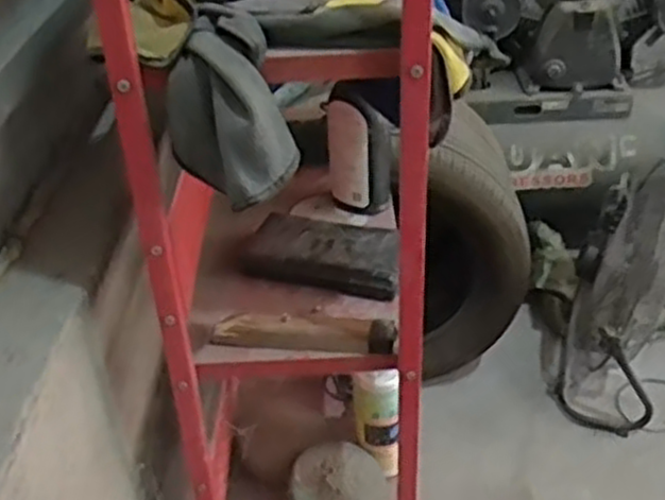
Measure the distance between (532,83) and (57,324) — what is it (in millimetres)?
1592

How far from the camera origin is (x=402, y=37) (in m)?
0.73

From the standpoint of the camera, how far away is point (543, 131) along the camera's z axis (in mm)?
2149

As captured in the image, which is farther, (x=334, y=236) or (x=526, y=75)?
(x=526, y=75)

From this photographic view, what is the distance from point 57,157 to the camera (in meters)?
1.22

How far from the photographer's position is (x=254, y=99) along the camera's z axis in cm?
73.4

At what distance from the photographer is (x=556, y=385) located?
198.3 centimetres

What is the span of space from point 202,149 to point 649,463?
4.729 ft

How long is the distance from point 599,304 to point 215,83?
1402 mm

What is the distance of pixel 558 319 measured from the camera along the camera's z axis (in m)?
2.22

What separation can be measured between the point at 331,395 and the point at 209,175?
0.72 metres

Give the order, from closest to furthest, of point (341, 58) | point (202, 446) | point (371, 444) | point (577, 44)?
point (341, 58) < point (202, 446) < point (371, 444) < point (577, 44)

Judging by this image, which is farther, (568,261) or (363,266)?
(568,261)

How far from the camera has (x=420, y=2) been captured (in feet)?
2.31

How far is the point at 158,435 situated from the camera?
118.4cm

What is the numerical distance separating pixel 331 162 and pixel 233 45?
0.49 meters

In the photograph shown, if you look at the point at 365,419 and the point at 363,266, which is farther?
the point at 365,419

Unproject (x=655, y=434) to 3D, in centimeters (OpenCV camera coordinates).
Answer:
(75.2, 43.0, 186.0)

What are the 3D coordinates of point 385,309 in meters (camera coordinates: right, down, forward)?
(0.068, 0.077, 1.036)

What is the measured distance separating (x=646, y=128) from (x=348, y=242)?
4.355 ft

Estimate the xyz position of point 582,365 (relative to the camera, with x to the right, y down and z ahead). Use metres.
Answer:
(0.626, 0.290, 2.001)

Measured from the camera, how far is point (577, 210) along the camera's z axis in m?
2.18

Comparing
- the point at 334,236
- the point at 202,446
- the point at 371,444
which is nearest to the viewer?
the point at 202,446
